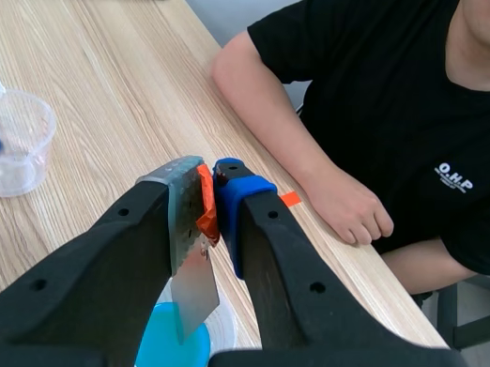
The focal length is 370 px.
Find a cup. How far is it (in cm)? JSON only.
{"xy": [21, 118], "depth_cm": 39.6}
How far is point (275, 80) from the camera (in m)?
0.584
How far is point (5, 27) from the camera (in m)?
0.541
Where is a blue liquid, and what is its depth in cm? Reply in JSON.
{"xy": [171, 366], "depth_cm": 33.7}
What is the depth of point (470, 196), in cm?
54.9
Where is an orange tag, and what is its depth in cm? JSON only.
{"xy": [206, 223], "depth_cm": 11.6}
